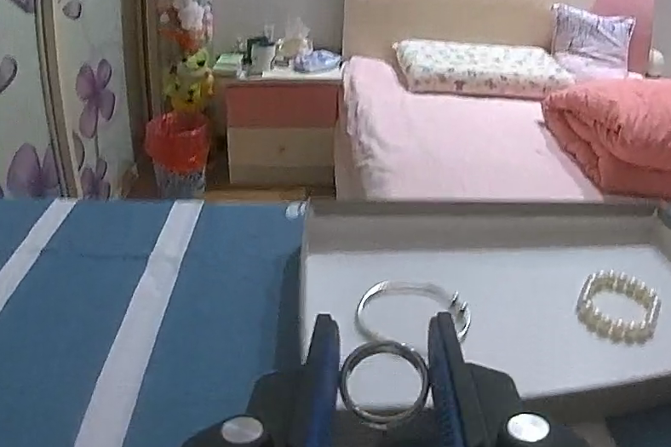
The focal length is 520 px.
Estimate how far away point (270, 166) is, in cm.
206.1
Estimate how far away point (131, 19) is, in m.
1.901
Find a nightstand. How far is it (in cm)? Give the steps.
Location: (284, 114)
Opposite edges: (282, 69), (282, 185)
Apparent span = 185 - 69 = 116 px
Real span ~ 46.6 cm
Distance from the camera = focal length * real span / apparent span = 520 * 46.6 / 116 = 208.9 cm
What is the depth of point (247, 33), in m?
2.134
